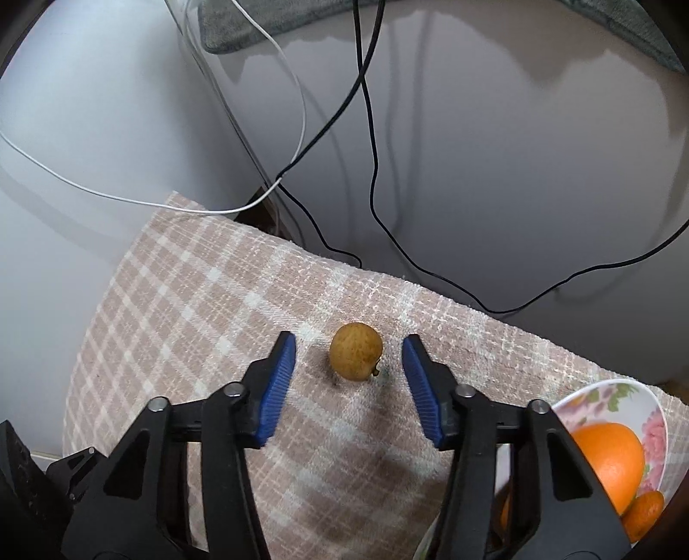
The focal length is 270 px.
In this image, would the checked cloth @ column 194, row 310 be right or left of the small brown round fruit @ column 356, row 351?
left
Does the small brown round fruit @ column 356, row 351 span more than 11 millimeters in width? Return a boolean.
true
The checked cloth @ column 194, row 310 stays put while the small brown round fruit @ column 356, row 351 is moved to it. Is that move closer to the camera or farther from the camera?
farther
